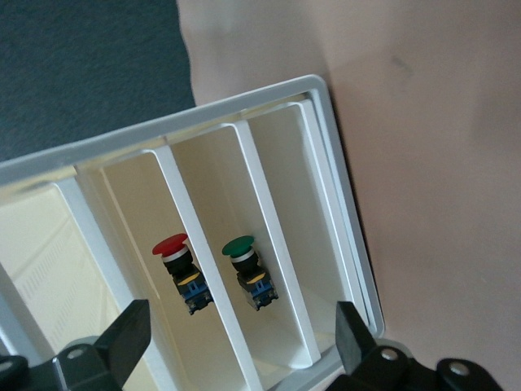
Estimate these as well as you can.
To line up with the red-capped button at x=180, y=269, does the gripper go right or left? left
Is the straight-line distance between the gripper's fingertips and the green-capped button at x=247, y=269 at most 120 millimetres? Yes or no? no
